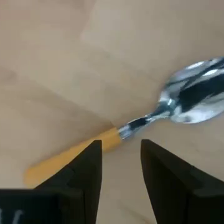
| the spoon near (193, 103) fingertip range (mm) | 67 |
